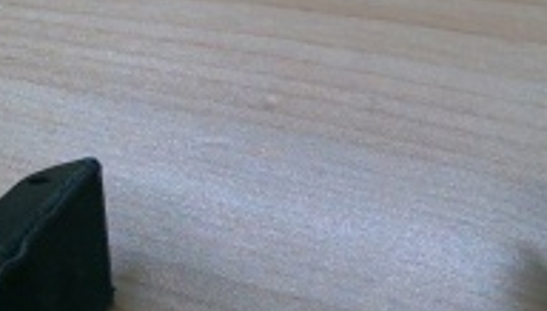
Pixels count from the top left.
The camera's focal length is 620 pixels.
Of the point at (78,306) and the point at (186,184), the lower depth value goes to the point at (78,306).
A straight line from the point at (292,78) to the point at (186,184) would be 3.0 cm long.
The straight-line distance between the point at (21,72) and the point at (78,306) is 6.3 cm.
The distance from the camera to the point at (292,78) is 12.2 cm.
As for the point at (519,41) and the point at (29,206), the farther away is the point at (519,41).
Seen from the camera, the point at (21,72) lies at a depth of 12.3 cm.
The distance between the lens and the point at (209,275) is 10.2 cm.
